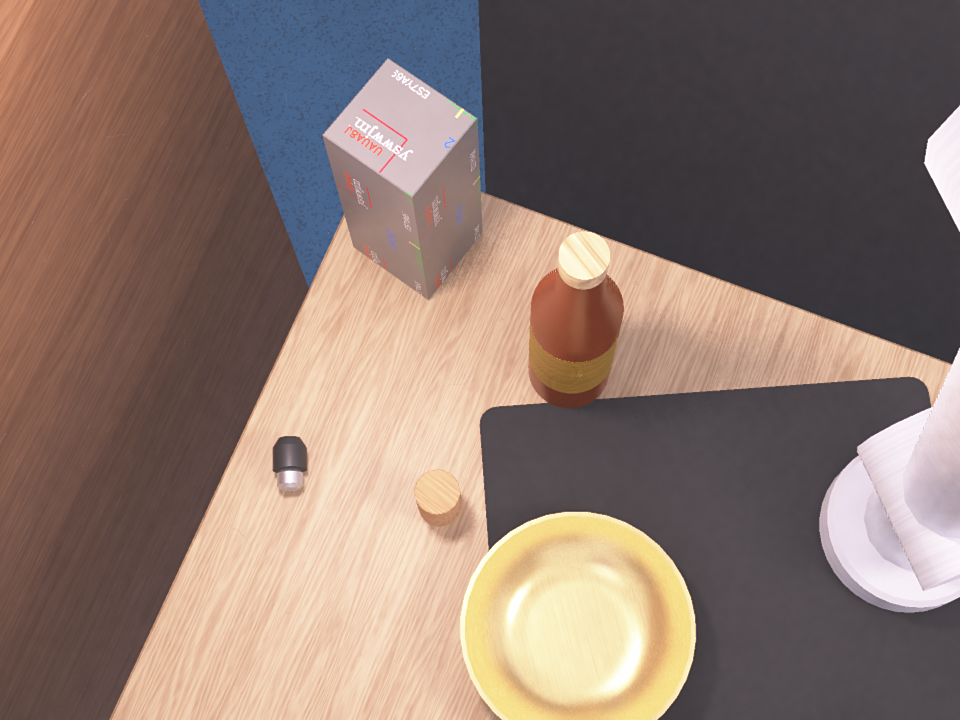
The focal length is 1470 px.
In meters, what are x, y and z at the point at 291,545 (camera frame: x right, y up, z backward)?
(-0.134, -0.132, -1.046)

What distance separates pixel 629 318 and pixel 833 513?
20.7cm

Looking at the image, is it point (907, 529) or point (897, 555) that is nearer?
point (907, 529)

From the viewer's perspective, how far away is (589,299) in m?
0.888

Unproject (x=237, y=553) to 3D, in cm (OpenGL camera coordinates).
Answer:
(-17.3, -13.8, -104.5)

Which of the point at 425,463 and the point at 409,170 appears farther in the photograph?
the point at 425,463

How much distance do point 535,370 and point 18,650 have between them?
47.8 centimetres

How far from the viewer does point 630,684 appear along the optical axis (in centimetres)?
100.3

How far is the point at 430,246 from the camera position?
39.93 inches

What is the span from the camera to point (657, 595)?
1.013 meters

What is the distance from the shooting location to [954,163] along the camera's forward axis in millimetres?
401

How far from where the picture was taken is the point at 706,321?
1.089 meters

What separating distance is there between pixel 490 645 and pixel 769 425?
25.7cm

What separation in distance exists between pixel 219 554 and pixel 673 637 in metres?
0.324

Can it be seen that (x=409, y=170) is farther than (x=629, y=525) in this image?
No

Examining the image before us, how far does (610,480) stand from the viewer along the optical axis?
3.456 feet

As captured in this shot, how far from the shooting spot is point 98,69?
0.922 metres

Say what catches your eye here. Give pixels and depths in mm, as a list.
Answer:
- box [407, 177]: 916 mm
- bottle [575, 324]: 915 mm
